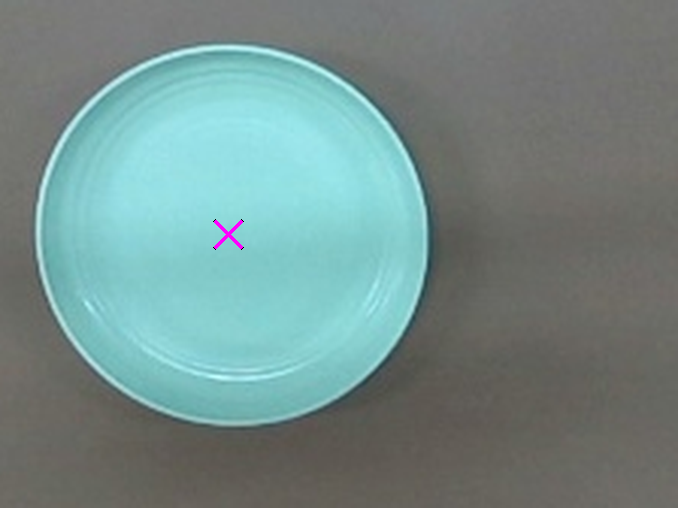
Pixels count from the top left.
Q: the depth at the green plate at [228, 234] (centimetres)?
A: about 61 centimetres
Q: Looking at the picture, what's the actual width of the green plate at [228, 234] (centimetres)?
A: about 20 centimetres
